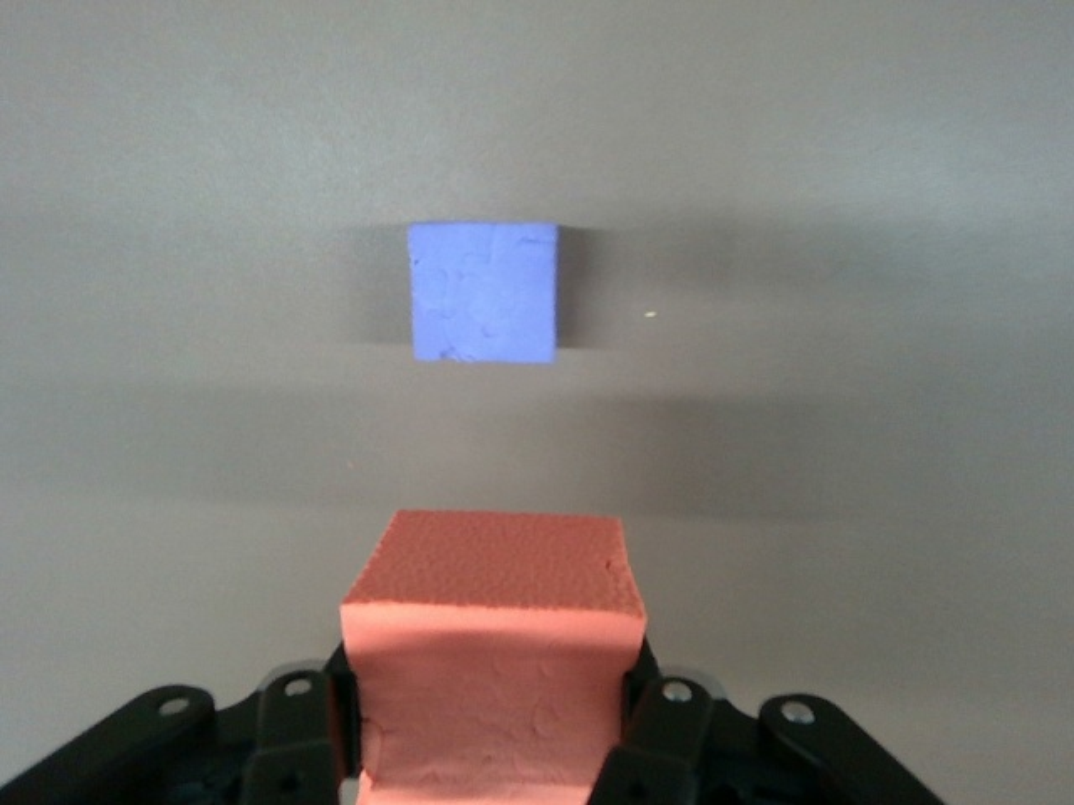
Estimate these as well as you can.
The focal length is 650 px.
Suppose the purple-blue cube at (482, 277) were placed in the orange block at (494, 628)'s spot. Would it appear smaller in the camera image than it does now?
A: no B: yes
A: no

A robot must reject the incorrect claim about distance to the camera. Which does it reject: the orange block at (494, 628) is nearer or the purple-blue cube at (482, 277) is nearer?
A: the purple-blue cube is nearer B: the orange block is nearer
A: the purple-blue cube is nearer

